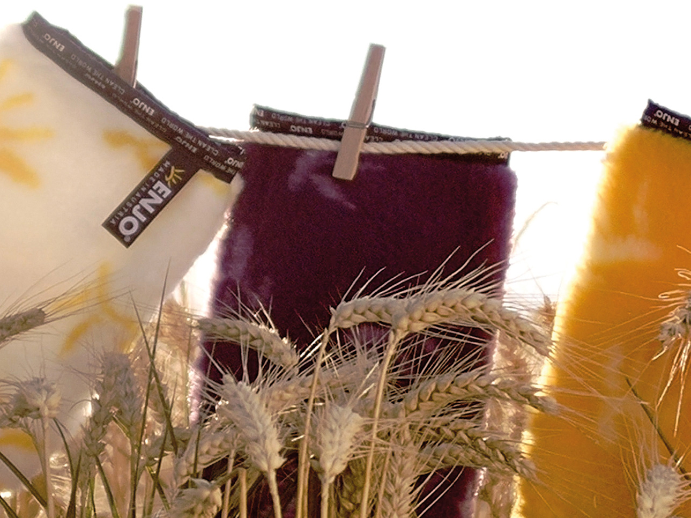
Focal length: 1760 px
Straight-line distance, the point at 357,143 to the purple cleaning mitt at 365,253: 2.3 inches.
The real-world distance between the hanging laundry at 19,234 and the wooden clothespin at 360,117 is approximately 7.6 inches.
The point at 125,322 appears at a camera distance of 36.6 inches.
